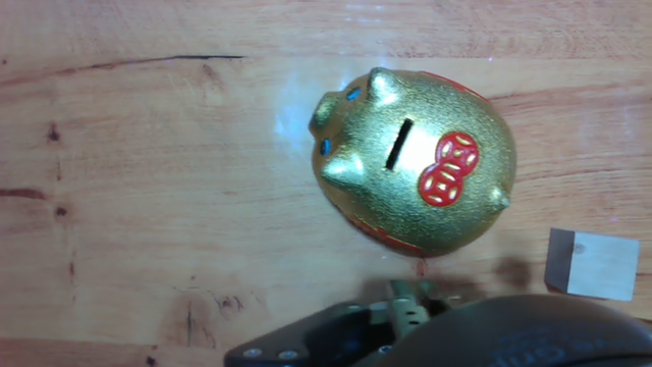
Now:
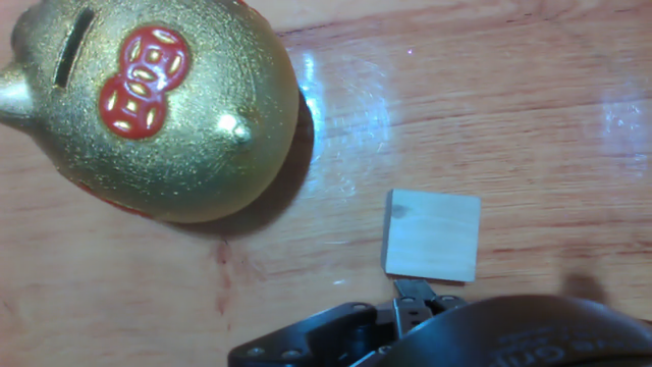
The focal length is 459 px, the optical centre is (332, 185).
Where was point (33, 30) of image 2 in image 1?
[363, 127]
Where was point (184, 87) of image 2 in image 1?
[474, 173]
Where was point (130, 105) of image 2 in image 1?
[442, 185]
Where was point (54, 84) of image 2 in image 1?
[384, 167]
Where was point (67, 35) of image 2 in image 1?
[395, 135]
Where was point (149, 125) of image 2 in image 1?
[451, 198]
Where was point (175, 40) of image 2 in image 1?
[470, 142]
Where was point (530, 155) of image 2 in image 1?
out of view
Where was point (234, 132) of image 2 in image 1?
[500, 201]
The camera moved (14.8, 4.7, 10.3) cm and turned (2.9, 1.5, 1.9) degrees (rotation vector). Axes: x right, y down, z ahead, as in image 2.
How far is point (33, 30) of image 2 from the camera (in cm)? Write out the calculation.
Match in image 1: (363, 127)
Lens distortion: small
Corrected for the turn = (363, 127) rotated by (-2.9, -1.5, -1.9) degrees = (349, 150)
Shift in x = 349 - 33 = 316 px
Pixels from centre = 349 - 332 = 17 px
Depth = (focal length * move right - pixels from centre * move ahead) / shift = (459 * 14.8 - 17 * 10.3) / 316 = (6793.2 - 175.1) / 316 = 6618.1 / 316 = 20.9 cm
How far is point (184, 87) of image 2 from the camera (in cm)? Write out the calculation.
Match in image 1: (474, 173)
Lens distortion: small
Corrected for the turn = (474, 173) rotated by (-2.9, -1.5, -1.9) degrees = (461, 192)
Shift in x = 461 - 184 = 277 px
Pixels from centre = 461 - 332 = 129 px
Depth = (focal length * move right - pixels from centre * move ahead) / shift = (459 * 14.8 - 129 * 10.3) / 277 = (6793.2 - 1328.7) / 277 = 5464.5 / 277 = 19.7 cm
